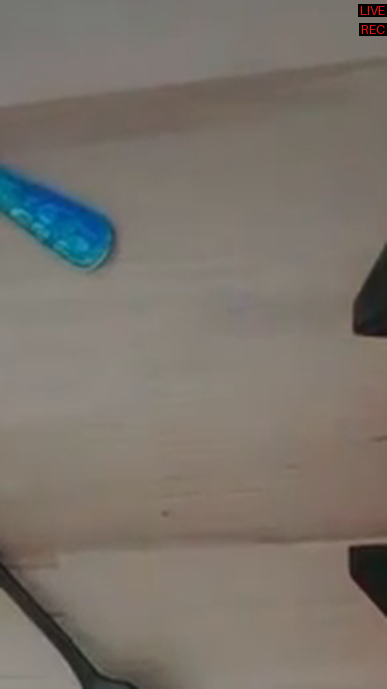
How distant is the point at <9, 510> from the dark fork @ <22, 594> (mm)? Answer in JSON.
{"estimate_mm": 29}
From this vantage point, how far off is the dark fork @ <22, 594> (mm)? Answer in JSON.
{"estimate_mm": 280}
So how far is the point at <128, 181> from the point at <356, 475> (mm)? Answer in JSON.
{"estimate_mm": 113}
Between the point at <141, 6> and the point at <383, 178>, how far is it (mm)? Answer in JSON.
{"estimate_mm": 86}
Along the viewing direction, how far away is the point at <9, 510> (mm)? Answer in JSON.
{"estimate_mm": 283}
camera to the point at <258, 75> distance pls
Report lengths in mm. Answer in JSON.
{"estimate_mm": 265}
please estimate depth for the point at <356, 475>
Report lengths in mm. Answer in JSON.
{"estimate_mm": 261}
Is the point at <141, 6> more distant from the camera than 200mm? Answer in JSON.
{"estimate": true}
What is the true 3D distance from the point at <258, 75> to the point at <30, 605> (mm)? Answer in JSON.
{"estimate_mm": 180}
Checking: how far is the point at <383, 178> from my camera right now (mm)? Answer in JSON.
{"estimate_mm": 258}
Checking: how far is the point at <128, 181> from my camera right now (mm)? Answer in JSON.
{"estimate_mm": 273}
